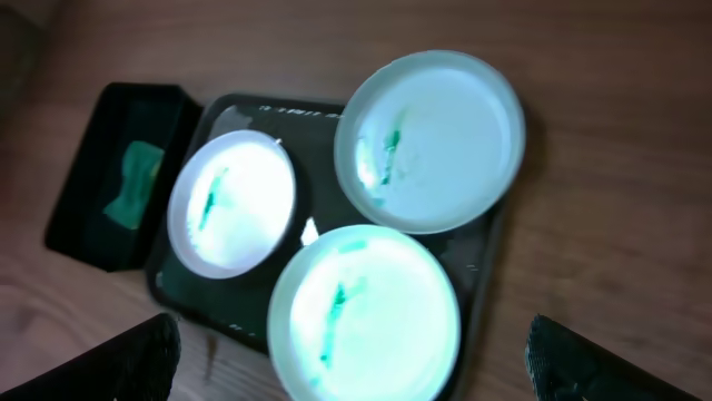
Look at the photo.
Question: Which side is the tray at (224,304) on compared to the white plate at (428,146) in the image, right or left?
Answer: left

Question: Is the white plate at (428,146) narrow enough relative to a 30 cm gripper opening?
Answer: Yes.

Question: Given the white plate at (428,146), is the tray at (224,304) down or up from it in the picture?
Answer: down

